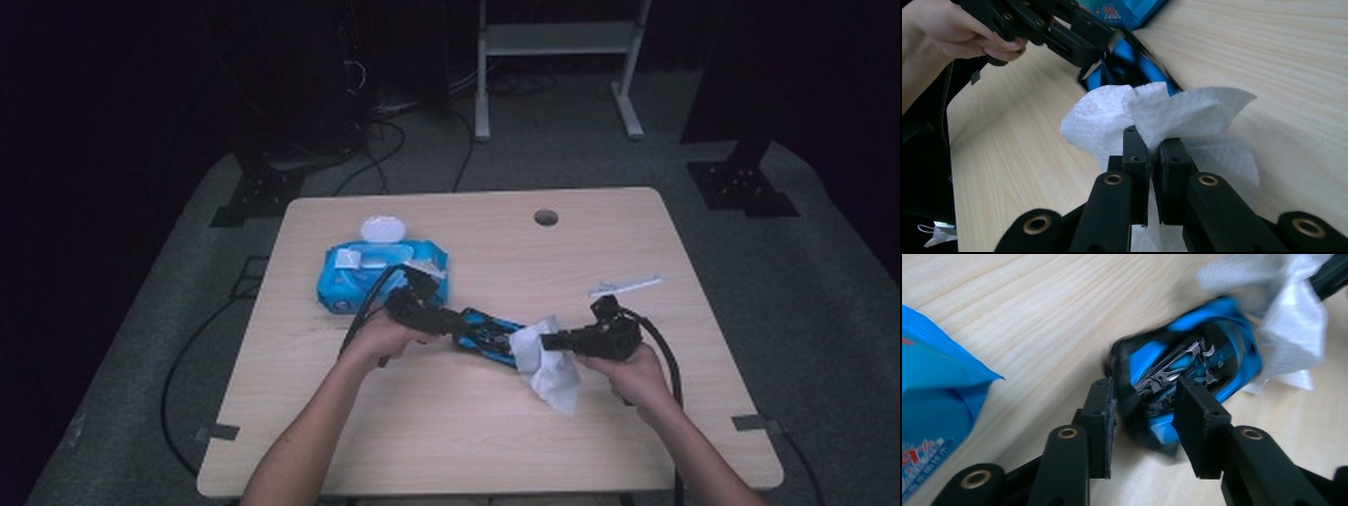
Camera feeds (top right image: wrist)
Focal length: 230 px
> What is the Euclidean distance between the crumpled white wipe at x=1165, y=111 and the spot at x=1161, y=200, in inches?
1.3 inches
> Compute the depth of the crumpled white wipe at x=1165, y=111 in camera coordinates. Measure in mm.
88 millimetres
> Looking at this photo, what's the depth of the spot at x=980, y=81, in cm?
45.1 centimetres
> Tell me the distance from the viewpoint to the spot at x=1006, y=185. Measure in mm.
242 millimetres
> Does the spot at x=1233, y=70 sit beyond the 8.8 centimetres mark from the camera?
Yes
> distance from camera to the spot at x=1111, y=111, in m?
0.112 metres
